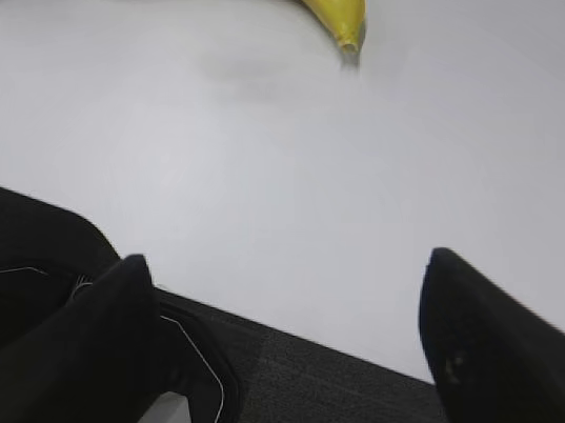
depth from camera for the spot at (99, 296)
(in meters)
0.099 m
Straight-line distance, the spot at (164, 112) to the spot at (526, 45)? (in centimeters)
24.7 cm
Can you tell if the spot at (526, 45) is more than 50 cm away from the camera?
no
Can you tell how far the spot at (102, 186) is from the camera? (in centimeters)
32.5 cm
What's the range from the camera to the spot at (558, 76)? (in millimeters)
341 mm
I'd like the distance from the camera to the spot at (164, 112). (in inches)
13.1 in
